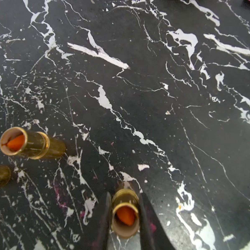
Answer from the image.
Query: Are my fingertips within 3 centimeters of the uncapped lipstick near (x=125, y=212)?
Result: yes
